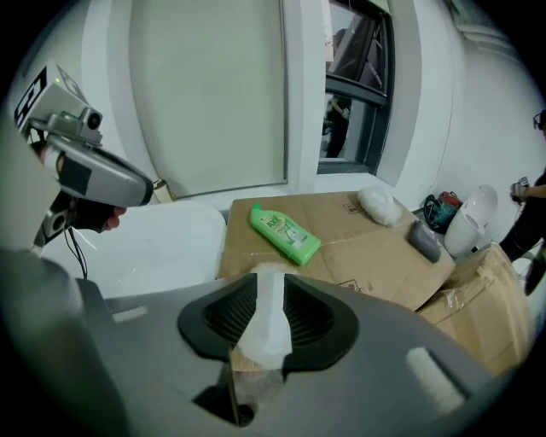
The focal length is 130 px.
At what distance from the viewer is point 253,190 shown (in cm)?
77.3

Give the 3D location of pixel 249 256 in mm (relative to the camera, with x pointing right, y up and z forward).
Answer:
(-55, -105, 312)

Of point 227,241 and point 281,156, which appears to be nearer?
point 227,241

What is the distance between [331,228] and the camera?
14.60 inches

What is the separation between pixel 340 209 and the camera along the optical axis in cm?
43.2

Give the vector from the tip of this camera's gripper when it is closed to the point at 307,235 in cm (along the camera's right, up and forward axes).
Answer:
(9.6, 0.0, 20.3)

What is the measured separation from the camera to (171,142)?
21.52 inches

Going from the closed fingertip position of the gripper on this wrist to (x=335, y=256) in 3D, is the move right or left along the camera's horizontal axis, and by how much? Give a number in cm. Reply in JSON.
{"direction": "right", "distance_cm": 17.2}

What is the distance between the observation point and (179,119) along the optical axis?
48.7 centimetres

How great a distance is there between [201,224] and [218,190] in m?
0.364

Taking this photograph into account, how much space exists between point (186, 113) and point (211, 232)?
2.026 ft

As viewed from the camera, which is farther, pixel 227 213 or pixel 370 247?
pixel 227 213

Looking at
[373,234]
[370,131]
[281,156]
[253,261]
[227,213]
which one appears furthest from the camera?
[370,131]

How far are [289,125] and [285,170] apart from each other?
0.261 m

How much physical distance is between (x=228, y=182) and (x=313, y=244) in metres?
0.649

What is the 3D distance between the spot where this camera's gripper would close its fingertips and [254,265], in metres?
0.203

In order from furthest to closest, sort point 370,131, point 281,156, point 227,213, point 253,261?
1. point 370,131
2. point 281,156
3. point 227,213
4. point 253,261

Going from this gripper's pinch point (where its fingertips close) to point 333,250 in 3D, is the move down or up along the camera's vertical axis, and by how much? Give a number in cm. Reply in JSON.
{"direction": "down", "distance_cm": 4.2}

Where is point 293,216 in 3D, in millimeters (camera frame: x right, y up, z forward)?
(73, -5, 420)

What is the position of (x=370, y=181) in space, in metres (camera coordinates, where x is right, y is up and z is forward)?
(0.790, 0.266, 0.862)

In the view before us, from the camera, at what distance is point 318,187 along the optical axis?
778mm

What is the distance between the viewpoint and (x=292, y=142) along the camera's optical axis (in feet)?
1.975

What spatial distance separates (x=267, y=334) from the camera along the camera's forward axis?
7.47 inches

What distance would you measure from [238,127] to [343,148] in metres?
1.010

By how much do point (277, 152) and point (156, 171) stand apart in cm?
76.2

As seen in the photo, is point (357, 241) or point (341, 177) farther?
point (341, 177)

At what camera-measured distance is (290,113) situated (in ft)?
1.752
